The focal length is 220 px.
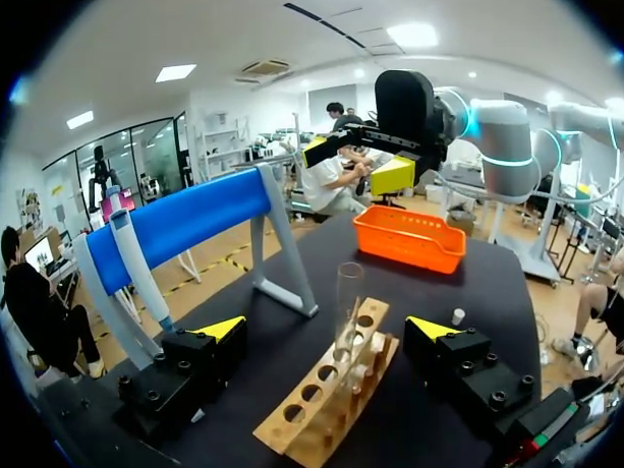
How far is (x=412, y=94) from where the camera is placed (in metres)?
0.181

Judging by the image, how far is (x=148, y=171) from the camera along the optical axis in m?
4.119

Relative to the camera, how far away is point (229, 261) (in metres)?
2.049

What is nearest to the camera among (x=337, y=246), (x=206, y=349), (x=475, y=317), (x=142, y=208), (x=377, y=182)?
(x=206, y=349)

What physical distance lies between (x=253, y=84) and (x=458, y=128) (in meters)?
5.624

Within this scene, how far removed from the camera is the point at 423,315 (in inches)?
13.75

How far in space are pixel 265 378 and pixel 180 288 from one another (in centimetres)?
183.7

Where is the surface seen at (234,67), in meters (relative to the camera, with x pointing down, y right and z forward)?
(-2.992, -1.432, 2.842)

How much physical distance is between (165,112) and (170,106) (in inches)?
9.94

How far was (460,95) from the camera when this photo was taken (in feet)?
0.794

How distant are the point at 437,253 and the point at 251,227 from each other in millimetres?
405

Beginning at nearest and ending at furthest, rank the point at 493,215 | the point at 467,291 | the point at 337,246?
the point at 467,291 < the point at 337,246 < the point at 493,215

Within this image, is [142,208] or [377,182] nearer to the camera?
[377,182]

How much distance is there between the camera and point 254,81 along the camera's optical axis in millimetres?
3758

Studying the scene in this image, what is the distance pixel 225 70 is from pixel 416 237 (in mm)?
4294

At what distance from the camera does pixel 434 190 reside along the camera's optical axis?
304.3 cm

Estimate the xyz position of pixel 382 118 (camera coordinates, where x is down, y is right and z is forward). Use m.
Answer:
(-0.144, 0.084, 0.230)

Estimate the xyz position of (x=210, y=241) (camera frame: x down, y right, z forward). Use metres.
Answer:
(0.089, -1.291, 2.528)

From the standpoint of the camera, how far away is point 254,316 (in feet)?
1.285

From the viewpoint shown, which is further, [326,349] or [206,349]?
[326,349]

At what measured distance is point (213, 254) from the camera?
7.253 ft

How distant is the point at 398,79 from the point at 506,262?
60.2 cm
